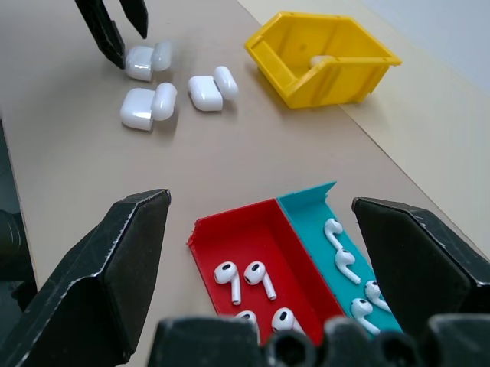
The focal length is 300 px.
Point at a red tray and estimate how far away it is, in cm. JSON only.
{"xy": [246, 235], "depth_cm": 25.5}
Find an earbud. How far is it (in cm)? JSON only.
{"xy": [256, 274], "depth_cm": 22.6}
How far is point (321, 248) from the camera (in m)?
0.27
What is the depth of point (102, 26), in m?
0.29
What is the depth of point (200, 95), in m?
0.34
